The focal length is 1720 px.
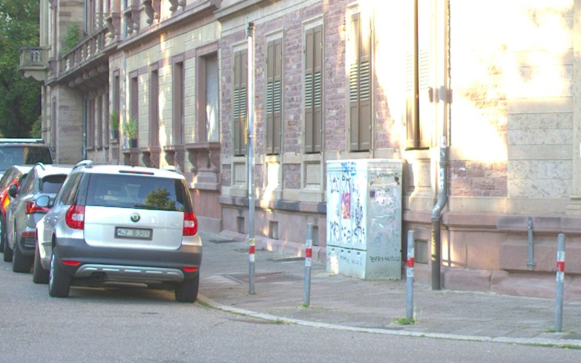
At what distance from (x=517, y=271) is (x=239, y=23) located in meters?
15.6

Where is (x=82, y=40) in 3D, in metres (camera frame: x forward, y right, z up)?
(67.36, -8.07, 5.46)

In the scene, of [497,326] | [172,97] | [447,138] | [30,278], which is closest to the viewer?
[497,326]

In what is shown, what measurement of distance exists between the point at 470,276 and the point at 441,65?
3.46m

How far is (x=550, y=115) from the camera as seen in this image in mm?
20274

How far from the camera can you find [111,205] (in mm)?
20420

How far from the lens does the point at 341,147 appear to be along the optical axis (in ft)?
89.9

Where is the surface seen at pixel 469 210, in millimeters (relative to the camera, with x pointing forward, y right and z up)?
(21348, 2228, -363)

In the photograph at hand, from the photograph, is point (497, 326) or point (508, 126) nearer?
point (497, 326)

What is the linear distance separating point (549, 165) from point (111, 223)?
523 centimetres

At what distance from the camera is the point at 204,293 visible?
60.8 feet

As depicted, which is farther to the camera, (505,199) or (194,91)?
(194,91)

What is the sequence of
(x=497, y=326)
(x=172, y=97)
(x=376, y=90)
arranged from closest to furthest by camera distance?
(x=497, y=326), (x=376, y=90), (x=172, y=97)

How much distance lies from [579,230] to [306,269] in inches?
239

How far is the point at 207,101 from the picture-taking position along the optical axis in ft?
127

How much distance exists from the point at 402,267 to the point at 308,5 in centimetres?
879

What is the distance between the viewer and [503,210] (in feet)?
68.6

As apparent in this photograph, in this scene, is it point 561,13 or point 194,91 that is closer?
point 561,13

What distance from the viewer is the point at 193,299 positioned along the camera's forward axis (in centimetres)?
1754

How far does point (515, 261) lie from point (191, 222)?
12.9 feet

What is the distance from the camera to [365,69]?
2604 centimetres

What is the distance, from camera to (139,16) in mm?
49144

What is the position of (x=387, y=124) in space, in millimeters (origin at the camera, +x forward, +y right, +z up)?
(24711, 1396, 819)
